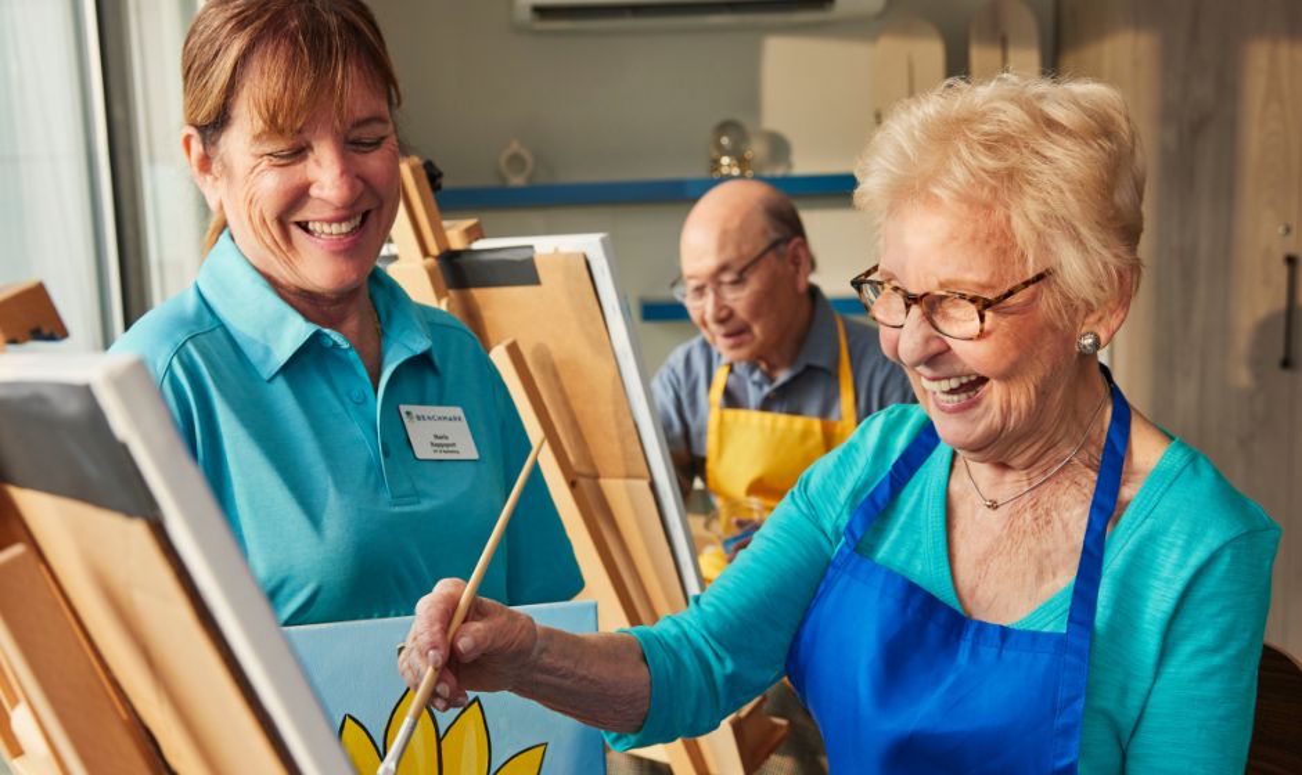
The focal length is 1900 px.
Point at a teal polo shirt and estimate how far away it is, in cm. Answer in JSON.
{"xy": [349, 447], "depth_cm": 177.0}
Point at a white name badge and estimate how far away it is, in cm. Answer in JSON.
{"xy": [438, 432], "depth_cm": 183.9}
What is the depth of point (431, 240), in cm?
222.5
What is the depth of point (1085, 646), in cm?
162.5
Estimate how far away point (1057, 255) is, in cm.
163.7
